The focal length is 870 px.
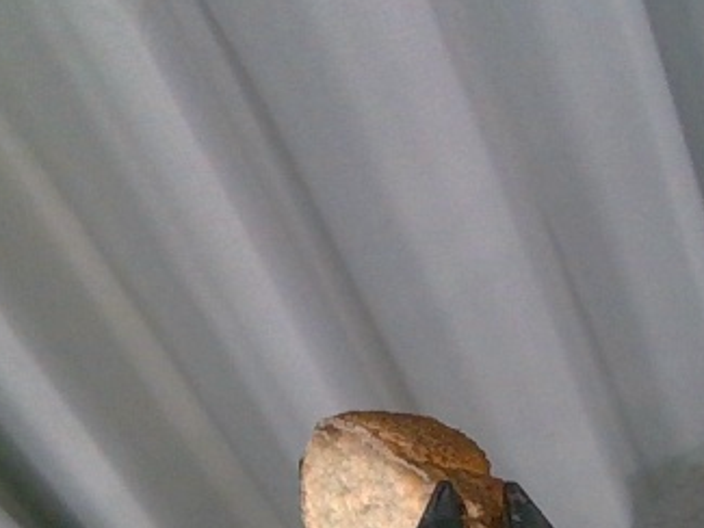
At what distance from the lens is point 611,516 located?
22.67 inches

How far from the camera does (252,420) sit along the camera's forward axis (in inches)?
18.98

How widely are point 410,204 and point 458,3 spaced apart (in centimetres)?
11.4

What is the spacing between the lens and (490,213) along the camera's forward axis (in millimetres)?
481

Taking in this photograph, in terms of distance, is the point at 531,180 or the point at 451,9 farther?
the point at 531,180

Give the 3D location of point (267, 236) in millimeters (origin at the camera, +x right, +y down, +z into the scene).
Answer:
(-41, -13, 427)

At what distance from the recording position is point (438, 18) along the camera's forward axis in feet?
1.444

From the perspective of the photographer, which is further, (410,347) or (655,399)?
(655,399)

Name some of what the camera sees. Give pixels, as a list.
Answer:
- grey curtain (120,215)

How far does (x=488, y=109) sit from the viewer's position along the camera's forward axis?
0.483m

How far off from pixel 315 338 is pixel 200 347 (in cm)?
6.7

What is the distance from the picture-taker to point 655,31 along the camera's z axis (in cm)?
56.6

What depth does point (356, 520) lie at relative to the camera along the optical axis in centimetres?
11.2

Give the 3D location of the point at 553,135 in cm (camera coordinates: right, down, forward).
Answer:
(12.6, -8.0, 53.9)

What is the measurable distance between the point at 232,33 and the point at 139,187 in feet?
0.334

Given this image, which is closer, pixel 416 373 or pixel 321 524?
pixel 321 524

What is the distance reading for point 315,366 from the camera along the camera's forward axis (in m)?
0.445

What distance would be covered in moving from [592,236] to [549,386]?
0.367 feet
